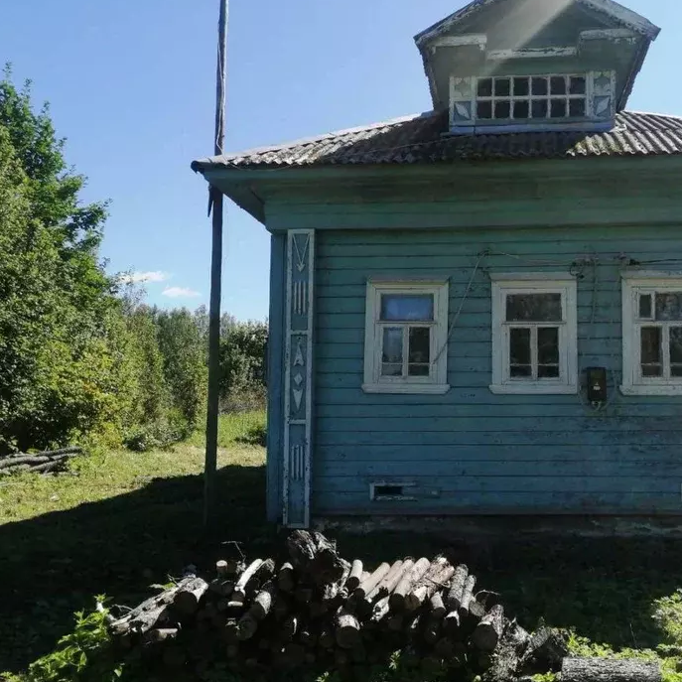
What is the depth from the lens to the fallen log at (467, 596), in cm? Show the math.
Opposite edges: (473, 574), (461, 617)
Physical size across the view: about 29.0 cm
Size in pixels = sqrt((473 - 461)^2 + (617 - 574)^2) = 45 px
Focal length: about 680 px
Distance = focal length * physical size / size in pixels = 680 * 29.0 / 45 = 438.2 cm
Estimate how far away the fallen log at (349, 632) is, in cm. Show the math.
Opposite edges: (346, 612), (346, 649)
Physical size across the view: about 22.9 cm
Size in pixels = 649 - 612 = 37 px
Distance = focal length * physical size / size in pixels = 680 * 22.9 / 37 = 420.9 cm
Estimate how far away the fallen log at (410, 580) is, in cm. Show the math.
Opposite edges: (426, 558), (391, 607)
Physical size across the view: about 40.6 cm
Size in pixels = sqrt((426 - 391)^2 + (607 - 558)^2) = 60 px
Distance = focal length * physical size / size in pixels = 680 * 40.6 / 60 = 460.1 cm
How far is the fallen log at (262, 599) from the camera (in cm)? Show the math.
Opposite edges: (271, 581), (253, 617)
Physical size across the view: about 25.4 cm
Size in pixels = sqrt((271 - 253)^2 + (617 - 581)^2) = 40 px
Distance = focal length * physical size / size in pixels = 680 * 25.4 / 40 = 431.8 cm
